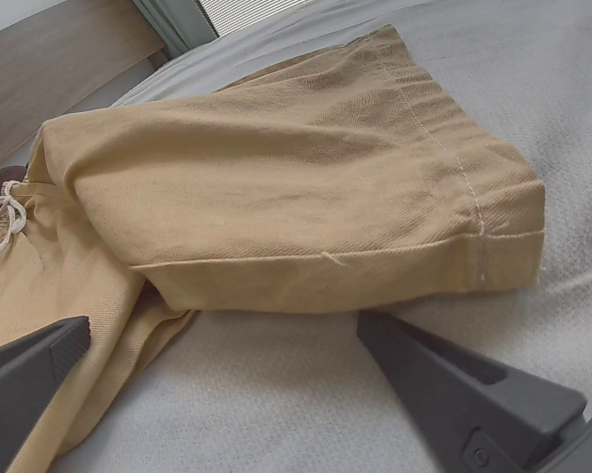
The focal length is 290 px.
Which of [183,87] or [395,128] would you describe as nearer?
[395,128]

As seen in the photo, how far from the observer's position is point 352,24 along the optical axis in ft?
0.93

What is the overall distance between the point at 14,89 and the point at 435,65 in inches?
43.54

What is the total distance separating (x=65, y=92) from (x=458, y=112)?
3.705ft

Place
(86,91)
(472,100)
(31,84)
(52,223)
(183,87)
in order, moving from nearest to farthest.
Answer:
(472,100) → (52,223) → (183,87) → (31,84) → (86,91)

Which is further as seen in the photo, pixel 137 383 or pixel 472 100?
pixel 472 100

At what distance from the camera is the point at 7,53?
49.5 cm

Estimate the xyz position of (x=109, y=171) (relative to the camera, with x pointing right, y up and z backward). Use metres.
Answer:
(-0.091, 0.030, -0.118)

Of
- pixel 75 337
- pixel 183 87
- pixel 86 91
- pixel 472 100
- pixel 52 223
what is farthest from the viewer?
pixel 86 91

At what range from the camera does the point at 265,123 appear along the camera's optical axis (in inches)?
4.80

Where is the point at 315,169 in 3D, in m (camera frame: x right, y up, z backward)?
(0.008, 0.025, -0.108)

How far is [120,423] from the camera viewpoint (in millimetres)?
79

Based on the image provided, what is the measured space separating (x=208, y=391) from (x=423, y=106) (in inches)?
5.66

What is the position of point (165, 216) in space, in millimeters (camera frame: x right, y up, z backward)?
(-43, 6, -89)

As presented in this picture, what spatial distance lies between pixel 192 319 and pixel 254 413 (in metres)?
0.04

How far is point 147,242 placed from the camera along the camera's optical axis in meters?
0.08

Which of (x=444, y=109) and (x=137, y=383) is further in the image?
(x=444, y=109)

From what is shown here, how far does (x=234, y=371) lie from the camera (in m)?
0.08

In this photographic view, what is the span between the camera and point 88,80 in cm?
76.2

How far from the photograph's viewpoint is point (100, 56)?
79.0 centimetres

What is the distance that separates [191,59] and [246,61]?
529mm

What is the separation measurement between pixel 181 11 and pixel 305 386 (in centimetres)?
132.7

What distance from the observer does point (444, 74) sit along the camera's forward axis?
140mm
